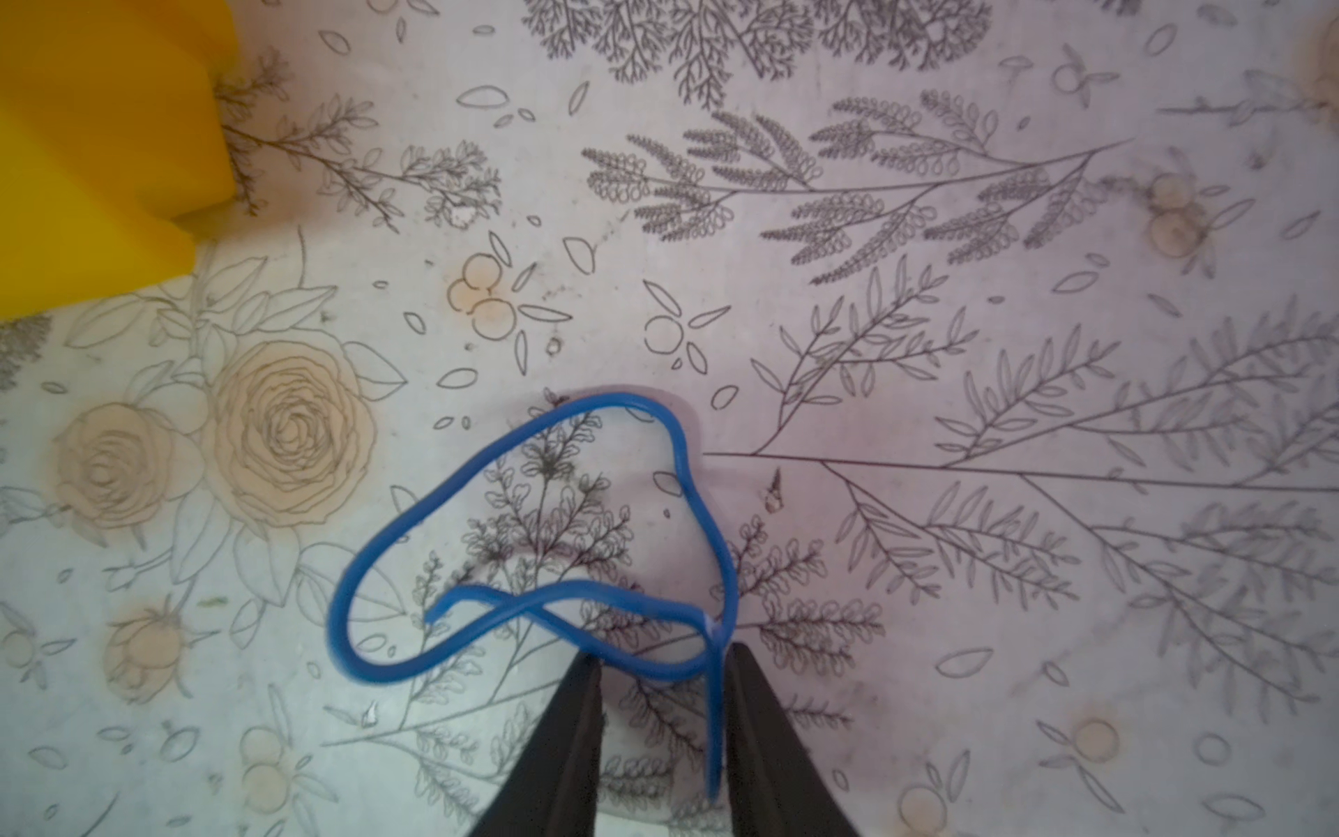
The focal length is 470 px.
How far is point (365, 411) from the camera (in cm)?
10.2
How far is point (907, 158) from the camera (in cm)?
9.8
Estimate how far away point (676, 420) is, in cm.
9.9
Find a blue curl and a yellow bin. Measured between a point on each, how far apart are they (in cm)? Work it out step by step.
Blue curl: pixel (509, 605), depth ≈ 10.0 cm
Yellow bin: pixel (123, 109), depth ≈ 8.3 cm
Offset across the image ≈ 10.9 cm
Depth offset = 10.0 − 8.3 = 1.7 cm
Distance = √(offset across the image² + depth offset²) = √(10.9² + 1.7²) = 11.0 cm
